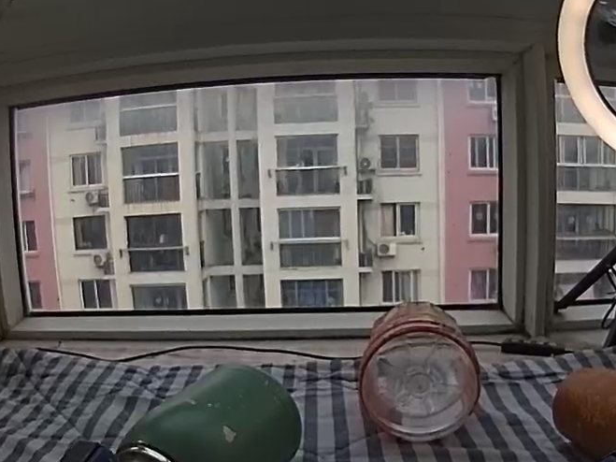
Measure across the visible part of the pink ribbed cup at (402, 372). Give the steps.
True size: about 8.3 cm
Endpoints: (357, 372), (480, 372)
Apparent size = 480 - 357 = 123 px
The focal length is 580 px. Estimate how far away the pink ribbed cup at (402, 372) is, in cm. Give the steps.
Depth = focal length * true size / apparent size = 580 * 8.3 / 123 = 39.1 cm
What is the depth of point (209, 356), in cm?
59.9
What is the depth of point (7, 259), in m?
0.66
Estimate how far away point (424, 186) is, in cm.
68.1
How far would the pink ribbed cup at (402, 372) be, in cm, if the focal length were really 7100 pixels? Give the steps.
Depth = focal length * true size / apparent size = 7100 * 8.3 / 123 = 479.1 cm
